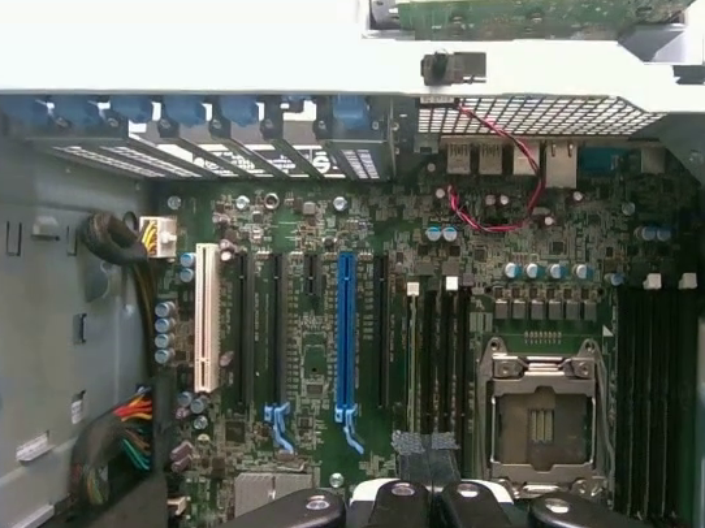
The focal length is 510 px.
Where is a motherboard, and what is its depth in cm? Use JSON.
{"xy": [345, 324], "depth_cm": 29.8}
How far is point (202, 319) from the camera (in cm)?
29.7
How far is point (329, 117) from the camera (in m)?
0.196
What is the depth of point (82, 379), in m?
0.253
